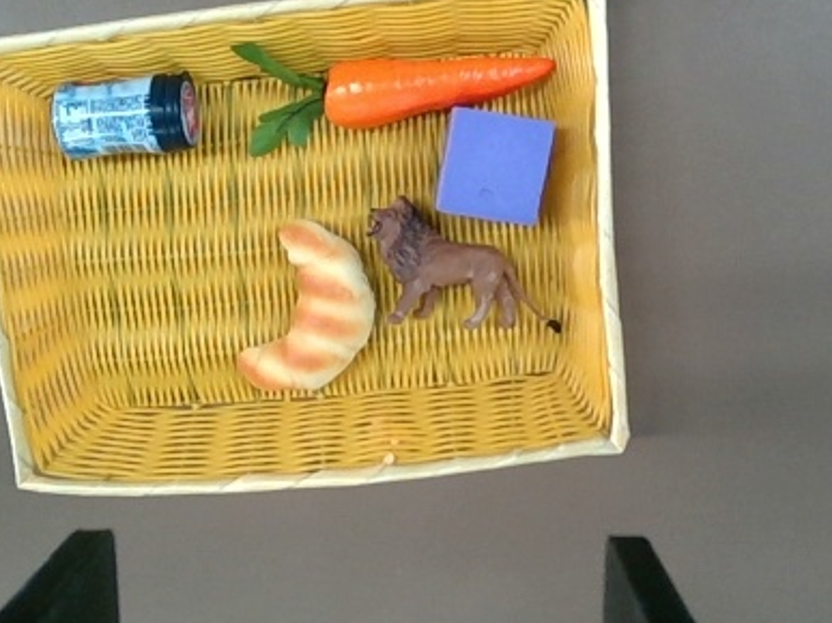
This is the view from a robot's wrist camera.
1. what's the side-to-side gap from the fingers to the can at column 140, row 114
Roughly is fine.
Left by 16 cm
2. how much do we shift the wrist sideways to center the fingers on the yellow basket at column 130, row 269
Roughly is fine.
Left by 18 cm
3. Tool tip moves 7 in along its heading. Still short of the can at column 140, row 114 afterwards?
Yes
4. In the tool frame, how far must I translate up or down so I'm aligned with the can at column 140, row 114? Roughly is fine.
Up by 10 cm
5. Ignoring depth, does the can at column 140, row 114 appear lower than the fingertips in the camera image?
No
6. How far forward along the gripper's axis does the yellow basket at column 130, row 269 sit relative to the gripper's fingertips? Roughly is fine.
40 cm
